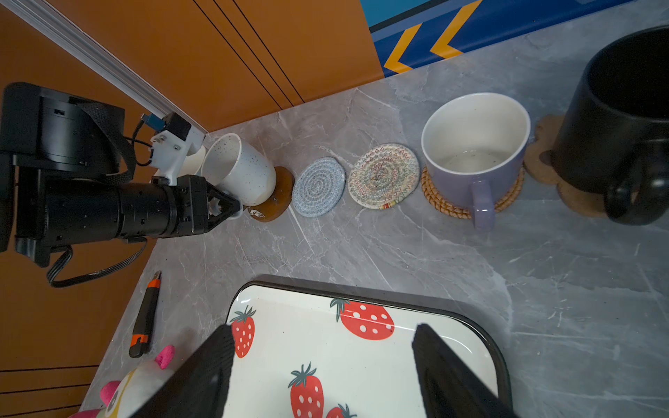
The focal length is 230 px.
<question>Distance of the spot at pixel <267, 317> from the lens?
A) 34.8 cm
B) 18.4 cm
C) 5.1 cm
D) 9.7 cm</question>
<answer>A)</answer>
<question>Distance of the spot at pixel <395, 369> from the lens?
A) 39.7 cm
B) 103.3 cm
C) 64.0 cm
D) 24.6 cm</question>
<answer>D)</answer>
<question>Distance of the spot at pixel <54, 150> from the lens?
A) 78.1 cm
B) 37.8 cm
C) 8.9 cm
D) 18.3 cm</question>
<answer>D)</answer>
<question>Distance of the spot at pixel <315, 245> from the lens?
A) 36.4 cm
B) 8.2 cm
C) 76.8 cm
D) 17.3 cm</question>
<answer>A)</answer>
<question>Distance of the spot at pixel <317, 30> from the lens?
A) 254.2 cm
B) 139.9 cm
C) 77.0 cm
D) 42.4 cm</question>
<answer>D)</answer>
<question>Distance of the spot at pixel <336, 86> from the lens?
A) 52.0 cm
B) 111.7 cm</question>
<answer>A)</answer>
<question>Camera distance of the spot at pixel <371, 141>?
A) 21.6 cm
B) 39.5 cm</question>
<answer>B)</answer>
